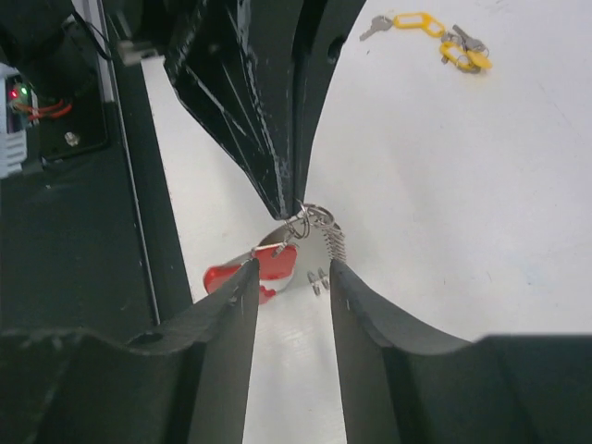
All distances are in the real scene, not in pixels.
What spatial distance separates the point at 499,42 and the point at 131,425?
0.553 metres

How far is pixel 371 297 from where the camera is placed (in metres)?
0.103

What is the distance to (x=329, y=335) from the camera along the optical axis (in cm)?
31.6

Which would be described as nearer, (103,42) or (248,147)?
(248,147)

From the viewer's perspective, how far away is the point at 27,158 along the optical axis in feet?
1.246

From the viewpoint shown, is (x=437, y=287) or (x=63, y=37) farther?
(x=63, y=37)

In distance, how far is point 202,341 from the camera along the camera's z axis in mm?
70

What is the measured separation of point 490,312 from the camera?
0.322m

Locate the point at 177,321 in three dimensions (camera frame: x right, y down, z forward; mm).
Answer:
(-29, 23, 86)

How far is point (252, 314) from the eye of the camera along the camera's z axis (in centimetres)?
12.4

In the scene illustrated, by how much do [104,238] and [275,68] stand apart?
0.298 metres

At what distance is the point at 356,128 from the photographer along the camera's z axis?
1.315 ft

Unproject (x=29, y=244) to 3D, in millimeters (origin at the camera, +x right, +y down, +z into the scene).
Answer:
(-259, 17, 346)

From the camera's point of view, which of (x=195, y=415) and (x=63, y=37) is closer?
(x=195, y=415)

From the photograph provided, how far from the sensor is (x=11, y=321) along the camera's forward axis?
318 millimetres

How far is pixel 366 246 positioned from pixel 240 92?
23.3cm

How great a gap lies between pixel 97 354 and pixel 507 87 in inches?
19.75

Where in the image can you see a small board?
(27, 103)
